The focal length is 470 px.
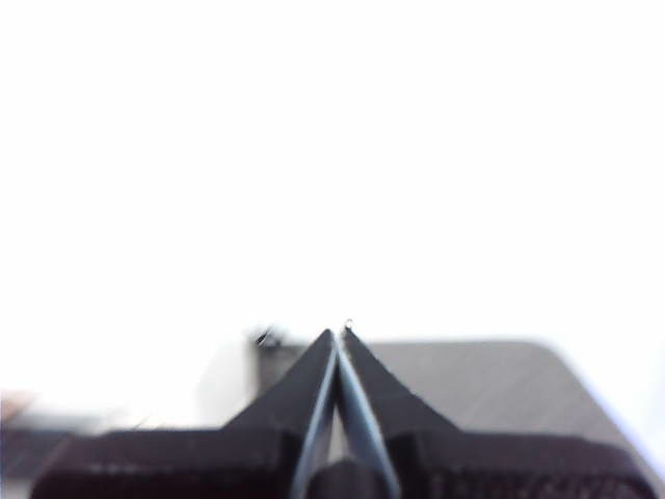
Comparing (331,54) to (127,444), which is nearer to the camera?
(127,444)

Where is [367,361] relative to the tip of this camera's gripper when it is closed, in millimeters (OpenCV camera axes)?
(6, 0, -26)

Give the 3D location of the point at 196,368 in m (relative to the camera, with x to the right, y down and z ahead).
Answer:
(-0.132, 0.111, 0.431)

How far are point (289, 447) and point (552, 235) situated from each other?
78.9 cm

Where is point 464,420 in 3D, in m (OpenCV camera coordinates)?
(0.172, 0.239, 0.651)

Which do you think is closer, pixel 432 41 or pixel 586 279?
pixel 432 41

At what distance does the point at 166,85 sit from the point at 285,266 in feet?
1.111

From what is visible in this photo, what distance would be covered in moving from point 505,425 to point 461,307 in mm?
236

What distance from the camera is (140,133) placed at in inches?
28.80

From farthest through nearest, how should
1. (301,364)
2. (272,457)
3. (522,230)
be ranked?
1. (522,230)
2. (301,364)
3. (272,457)

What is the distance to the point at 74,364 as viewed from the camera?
0.432m

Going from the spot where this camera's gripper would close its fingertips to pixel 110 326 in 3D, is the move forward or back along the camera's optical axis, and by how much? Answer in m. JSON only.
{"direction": "forward", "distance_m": 0.359}

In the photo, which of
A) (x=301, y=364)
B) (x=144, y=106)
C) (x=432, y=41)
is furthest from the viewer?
(x=144, y=106)

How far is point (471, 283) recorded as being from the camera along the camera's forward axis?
81.3 centimetres

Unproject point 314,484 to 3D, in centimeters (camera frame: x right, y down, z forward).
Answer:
(-0.5, 4.7, 9.3)

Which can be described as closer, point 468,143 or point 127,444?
point 127,444

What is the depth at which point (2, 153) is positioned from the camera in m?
0.744

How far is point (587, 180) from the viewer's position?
0.729 meters

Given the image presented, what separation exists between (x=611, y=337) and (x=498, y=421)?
13.12 inches

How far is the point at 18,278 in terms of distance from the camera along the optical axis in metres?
0.587

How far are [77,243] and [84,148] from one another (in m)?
0.167

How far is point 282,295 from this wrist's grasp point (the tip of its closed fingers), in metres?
0.714

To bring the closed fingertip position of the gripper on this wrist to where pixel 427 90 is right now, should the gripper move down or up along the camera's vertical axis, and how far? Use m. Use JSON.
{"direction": "up", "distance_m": 0.257}

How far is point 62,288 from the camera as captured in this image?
56.6 centimetres

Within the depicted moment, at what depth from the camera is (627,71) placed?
667mm

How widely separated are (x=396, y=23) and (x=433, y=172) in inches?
8.73

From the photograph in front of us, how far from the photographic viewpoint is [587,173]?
2.376 ft
